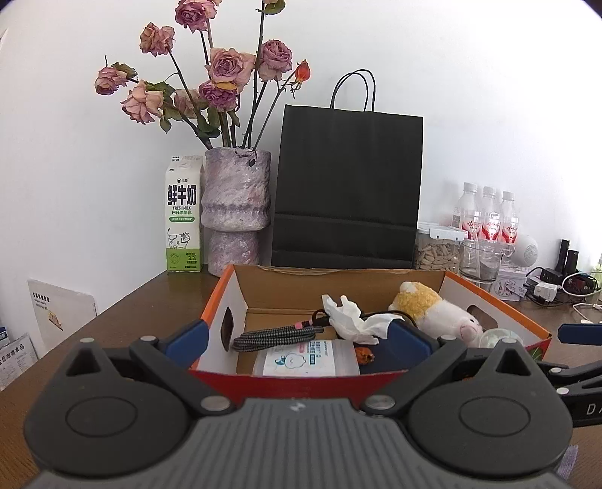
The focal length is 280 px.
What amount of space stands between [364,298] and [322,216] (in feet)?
0.54

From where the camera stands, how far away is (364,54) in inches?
19.85

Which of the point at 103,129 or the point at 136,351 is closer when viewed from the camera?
the point at 136,351

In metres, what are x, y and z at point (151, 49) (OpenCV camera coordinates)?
(-0.260, -0.359, 0.348)

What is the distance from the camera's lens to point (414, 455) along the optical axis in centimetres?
4.0

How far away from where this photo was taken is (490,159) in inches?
21.06

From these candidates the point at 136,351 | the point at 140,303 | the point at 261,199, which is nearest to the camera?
the point at 136,351

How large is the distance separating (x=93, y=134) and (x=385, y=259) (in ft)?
2.67

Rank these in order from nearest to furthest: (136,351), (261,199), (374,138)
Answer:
(136,351) < (374,138) < (261,199)

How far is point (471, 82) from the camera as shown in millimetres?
494

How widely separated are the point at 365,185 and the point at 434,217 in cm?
22.4

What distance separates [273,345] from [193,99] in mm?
457

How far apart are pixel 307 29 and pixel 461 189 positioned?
515mm

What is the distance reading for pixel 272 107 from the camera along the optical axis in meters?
0.53

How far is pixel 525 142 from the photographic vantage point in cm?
51.2

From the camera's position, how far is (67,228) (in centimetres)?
64.4

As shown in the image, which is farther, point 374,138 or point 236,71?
point 374,138

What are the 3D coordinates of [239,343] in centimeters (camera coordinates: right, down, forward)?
(-5.2, 8.0, 23.6)

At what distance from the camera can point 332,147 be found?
46.3 cm

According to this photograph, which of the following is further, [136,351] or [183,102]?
[183,102]

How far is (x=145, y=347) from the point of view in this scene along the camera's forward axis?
0.08 metres

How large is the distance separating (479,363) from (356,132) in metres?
0.46

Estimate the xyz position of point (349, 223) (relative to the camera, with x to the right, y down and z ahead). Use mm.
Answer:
(89, -50, 483)
